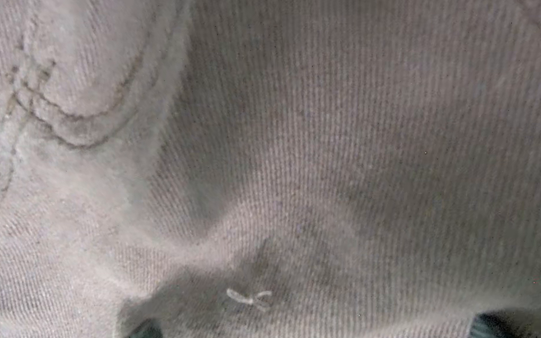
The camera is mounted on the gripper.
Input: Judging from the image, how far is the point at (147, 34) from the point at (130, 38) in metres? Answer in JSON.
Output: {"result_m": 0.005}
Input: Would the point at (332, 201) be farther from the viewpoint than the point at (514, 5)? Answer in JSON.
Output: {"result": true}
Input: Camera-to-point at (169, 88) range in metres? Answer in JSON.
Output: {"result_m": 0.099}
